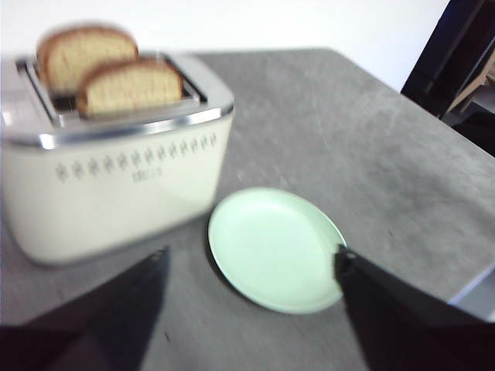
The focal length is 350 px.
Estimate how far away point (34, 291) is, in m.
0.386
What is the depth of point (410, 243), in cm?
57.5
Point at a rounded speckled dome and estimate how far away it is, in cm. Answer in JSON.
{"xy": [86, 50], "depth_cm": 35.9}
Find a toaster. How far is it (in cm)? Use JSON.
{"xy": [117, 178], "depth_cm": 35.8}
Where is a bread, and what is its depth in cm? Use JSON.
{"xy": [132, 86], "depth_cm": 33.6}
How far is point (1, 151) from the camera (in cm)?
29.5
